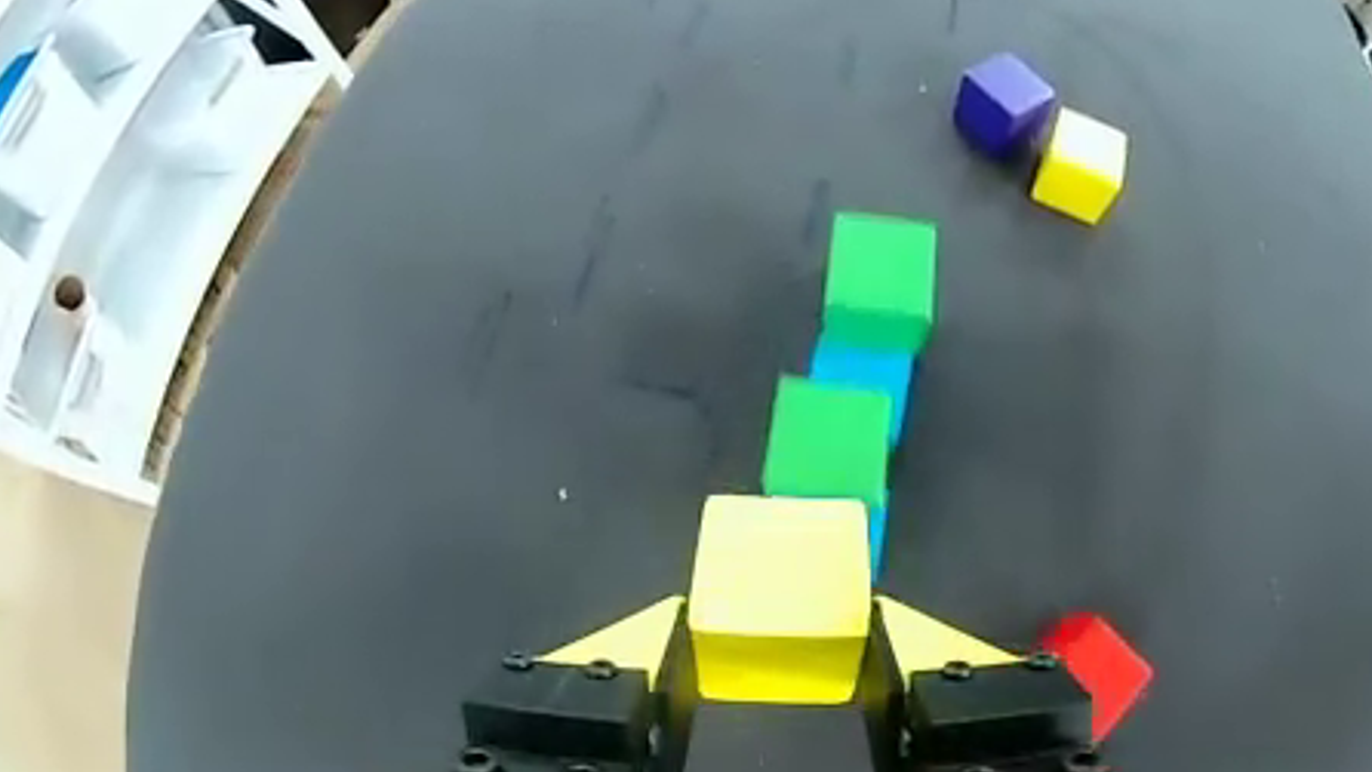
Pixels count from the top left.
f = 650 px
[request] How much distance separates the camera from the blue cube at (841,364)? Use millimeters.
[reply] The camera is 202 mm from the blue cube at (841,364).
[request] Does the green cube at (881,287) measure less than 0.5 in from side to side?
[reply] no
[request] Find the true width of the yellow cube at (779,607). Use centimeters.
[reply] I'd put it at 2.9 cm.
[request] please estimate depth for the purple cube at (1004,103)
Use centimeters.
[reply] It's roughly 23.8 cm from the lens.
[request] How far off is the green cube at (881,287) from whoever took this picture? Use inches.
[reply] Looks like 7.0 in.
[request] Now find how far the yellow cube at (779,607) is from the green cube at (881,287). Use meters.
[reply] The distance is about 0.104 m.
